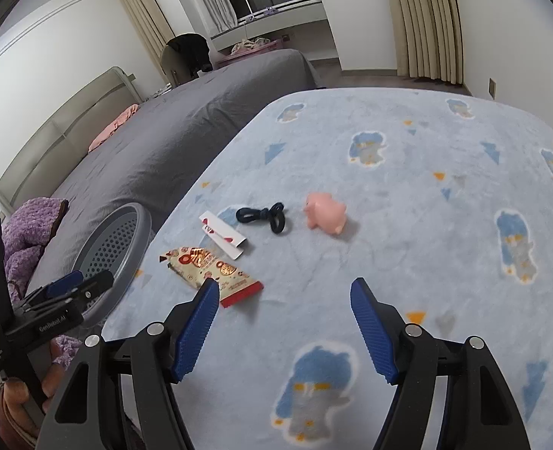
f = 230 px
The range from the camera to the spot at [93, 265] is 41.8 cm.
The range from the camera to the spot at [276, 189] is 30.2 cm.
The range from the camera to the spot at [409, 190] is 22.8 cm.
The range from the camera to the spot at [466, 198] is 19.3 cm.
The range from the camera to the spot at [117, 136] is 123.8 cm.
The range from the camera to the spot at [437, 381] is 11.2 cm.
